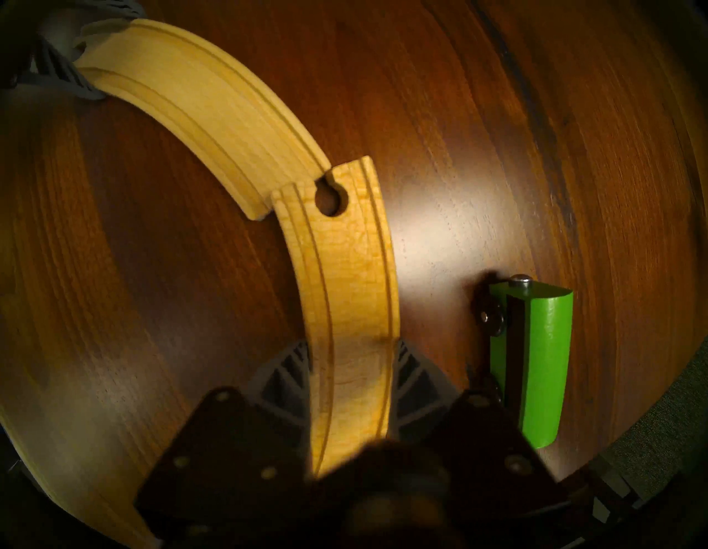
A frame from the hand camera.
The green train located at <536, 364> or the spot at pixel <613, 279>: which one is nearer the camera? The green train located at <536, 364>
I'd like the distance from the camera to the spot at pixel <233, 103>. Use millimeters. Approx. 100 millimeters
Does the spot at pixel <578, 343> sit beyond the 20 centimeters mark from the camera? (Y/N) N
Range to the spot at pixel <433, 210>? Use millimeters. Approx. 123 millimeters
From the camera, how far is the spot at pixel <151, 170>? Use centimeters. Approx. 11.1 centimeters
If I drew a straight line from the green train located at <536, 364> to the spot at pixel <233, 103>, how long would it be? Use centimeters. Approx. 16.0 centimeters
